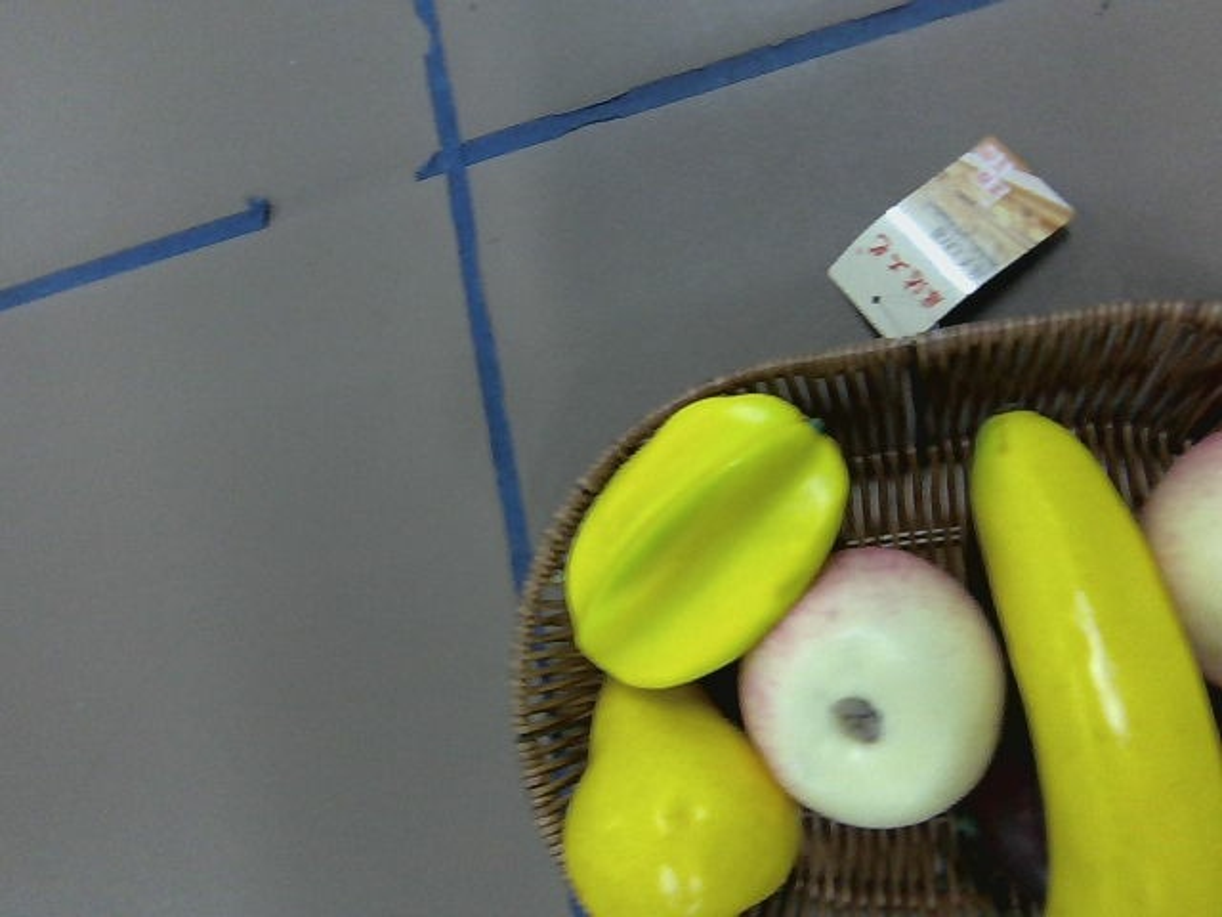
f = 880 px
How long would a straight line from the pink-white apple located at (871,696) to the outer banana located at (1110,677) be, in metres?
Approx. 0.060 metres.
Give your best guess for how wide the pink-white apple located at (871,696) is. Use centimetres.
Approx. 6.7 centimetres.
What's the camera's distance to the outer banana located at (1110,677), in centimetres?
Approx. 22.0 centimetres.
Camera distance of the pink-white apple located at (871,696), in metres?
Approx. 0.247 metres.
